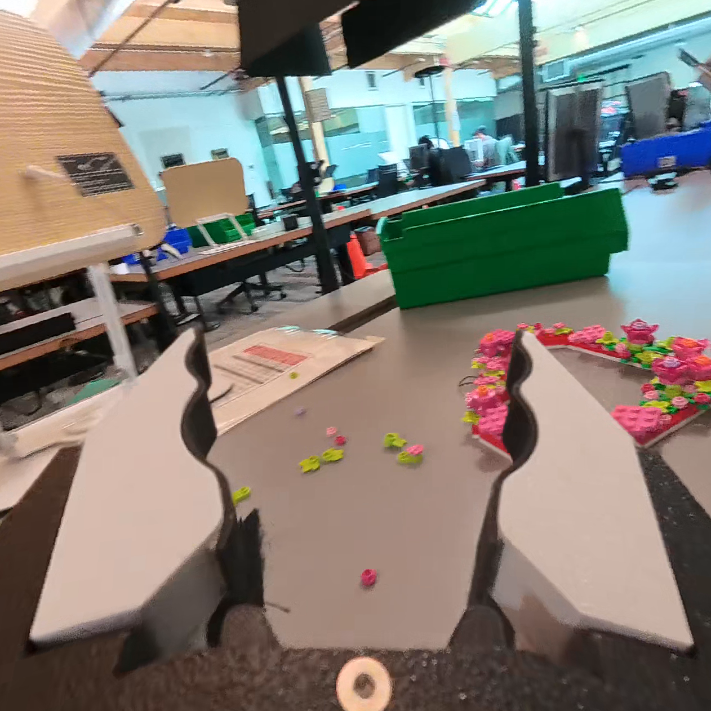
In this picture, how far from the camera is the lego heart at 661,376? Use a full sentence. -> The distance between the lens and the lego heart at 661,376 is 28.1 centimetres.
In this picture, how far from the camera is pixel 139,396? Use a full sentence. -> The distance between the lens and pixel 139,396 is 10.0 centimetres.
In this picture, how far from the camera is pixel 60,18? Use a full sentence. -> The distance between the lens and pixel 60,18 is 403.4 centimetres.
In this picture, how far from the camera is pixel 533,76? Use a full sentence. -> The distance between the lens and pixel 533,76 is 142.0 centimetres.
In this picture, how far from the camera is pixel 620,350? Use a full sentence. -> The distance between the lens and pixel 620,350 is 34.3 centimetres.
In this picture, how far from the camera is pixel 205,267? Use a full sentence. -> The distance between the lens and pixel 205,267 is 181.2 centimetres.
